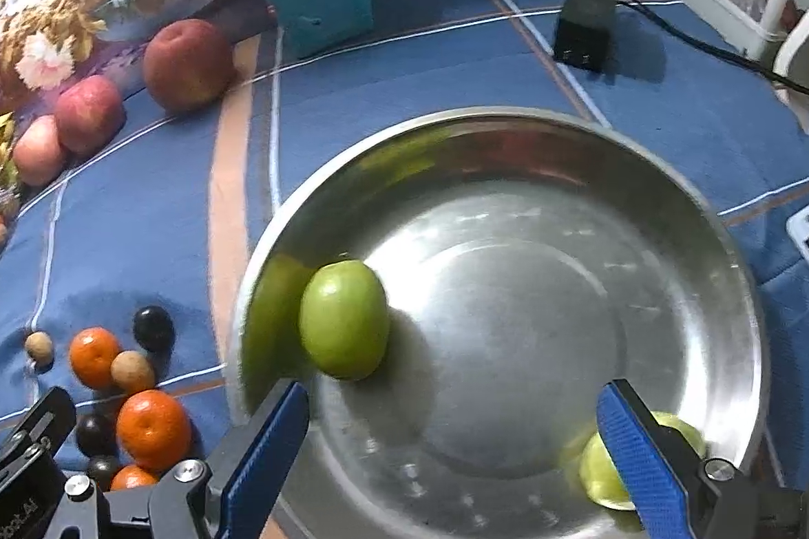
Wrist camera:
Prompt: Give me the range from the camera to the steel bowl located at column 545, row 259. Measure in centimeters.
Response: 20.5 centimeters

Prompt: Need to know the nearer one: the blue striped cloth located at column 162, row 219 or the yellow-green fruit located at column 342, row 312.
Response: The yellow-green fruit

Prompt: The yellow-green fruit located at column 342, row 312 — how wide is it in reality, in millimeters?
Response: 38 millimeters

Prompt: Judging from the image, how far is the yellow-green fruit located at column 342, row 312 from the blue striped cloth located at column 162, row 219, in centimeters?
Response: 17.0 centimeters

